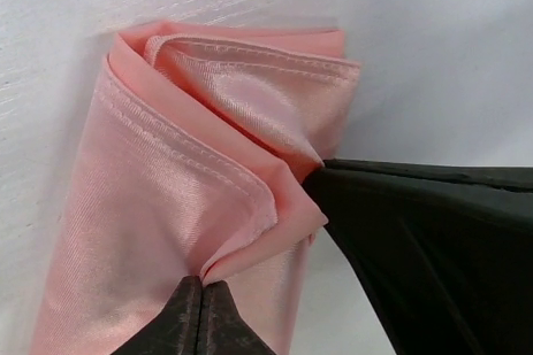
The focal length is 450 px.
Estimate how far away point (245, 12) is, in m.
0.13
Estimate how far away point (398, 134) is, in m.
0.18
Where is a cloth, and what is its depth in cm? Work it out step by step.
Position in the image: (211, 121)
Edge pixels: (74, 170), (318, 229)
Apparent size = √((318 - 74)² + (229 - 170)²) = 251 px
Real size ≈ 7.8 cm
Depth = focal length · real size / apparent size = 450 · 7.8 / 251 = 14.0 cm
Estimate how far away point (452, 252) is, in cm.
11.0
